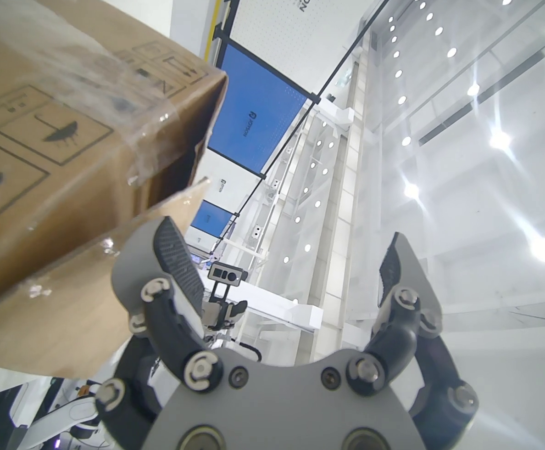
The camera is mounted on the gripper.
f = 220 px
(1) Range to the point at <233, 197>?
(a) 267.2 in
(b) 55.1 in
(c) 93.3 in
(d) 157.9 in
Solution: (d) 157.9 in
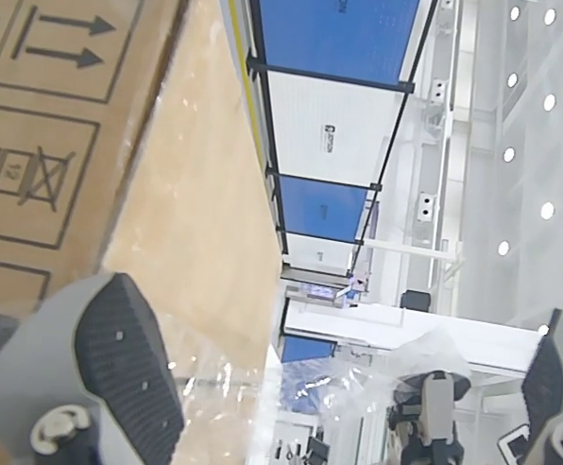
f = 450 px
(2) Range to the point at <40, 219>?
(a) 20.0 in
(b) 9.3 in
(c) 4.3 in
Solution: (c) 4.3 in
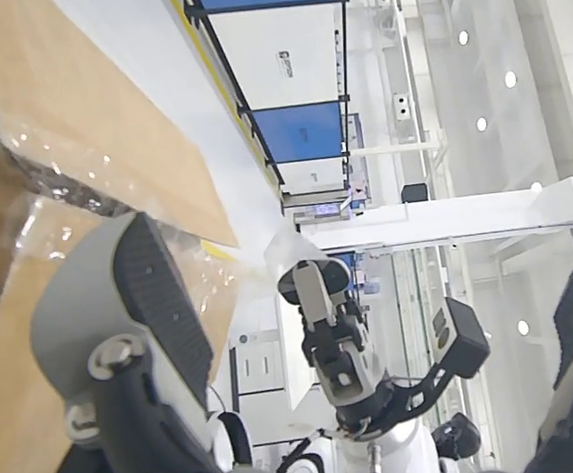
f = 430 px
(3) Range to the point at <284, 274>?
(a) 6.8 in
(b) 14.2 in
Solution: (b) 14.2 in
